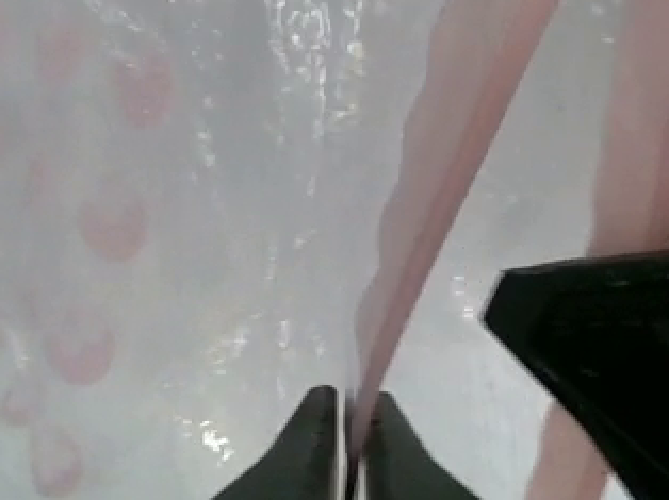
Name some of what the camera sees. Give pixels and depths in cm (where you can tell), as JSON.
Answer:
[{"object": "clear zip-top bag", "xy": [62, 111]}, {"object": "pink-red zipper", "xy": [427, 171], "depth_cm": 30.8}]

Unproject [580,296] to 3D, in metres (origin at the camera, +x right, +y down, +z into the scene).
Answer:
(0.042, 0.008, 0.139)

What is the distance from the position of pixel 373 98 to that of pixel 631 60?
0.304 ft

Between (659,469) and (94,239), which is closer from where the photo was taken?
(659,469)

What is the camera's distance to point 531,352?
149mm

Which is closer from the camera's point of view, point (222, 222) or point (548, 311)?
point (548, 311)

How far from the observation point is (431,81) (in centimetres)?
30.5

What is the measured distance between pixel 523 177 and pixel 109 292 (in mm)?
163

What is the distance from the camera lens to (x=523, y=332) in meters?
0.15

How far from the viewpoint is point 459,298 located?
0.31 m

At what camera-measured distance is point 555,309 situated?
0.474 ft

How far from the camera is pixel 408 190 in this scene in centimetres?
30.9

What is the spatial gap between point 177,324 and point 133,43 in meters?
0.11

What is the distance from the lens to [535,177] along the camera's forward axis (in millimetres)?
305

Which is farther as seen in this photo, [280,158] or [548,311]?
[280,158]

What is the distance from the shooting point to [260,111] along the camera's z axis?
0.31m

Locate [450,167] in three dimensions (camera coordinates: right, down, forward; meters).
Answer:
(0.043, -0.030, 0.307)

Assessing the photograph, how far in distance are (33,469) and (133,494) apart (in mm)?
42
